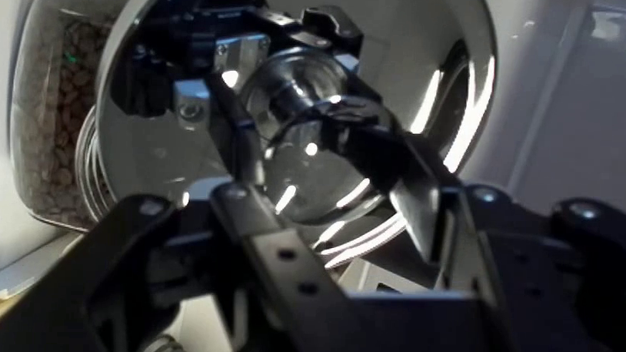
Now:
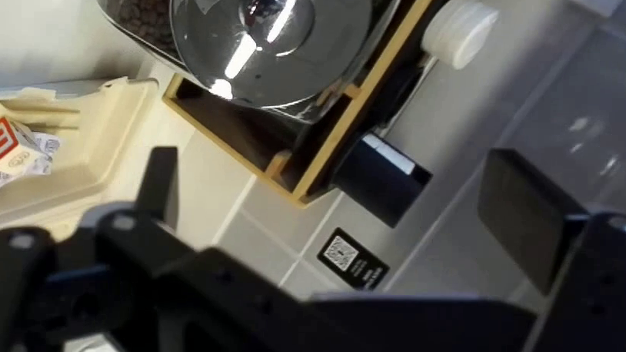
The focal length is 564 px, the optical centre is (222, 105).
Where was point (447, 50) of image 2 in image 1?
hidden
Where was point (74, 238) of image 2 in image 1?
on the gripper
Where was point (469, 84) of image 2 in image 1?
hidden
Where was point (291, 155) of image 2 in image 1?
hidden
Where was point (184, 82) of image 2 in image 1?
hidden
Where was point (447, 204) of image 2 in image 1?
hidden
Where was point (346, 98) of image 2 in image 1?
hidden
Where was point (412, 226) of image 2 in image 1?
hidden
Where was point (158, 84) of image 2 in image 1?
hidden
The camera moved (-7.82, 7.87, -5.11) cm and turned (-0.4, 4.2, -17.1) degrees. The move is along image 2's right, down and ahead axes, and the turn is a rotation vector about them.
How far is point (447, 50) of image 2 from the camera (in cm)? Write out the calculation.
Same point in image 1: hidden, so can't triangulate
Depth: about 52.7 cm
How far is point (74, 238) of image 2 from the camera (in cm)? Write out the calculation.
Same point in image 1: it moves with the camera, so can't triangulate
Depth: about 11.7 cm
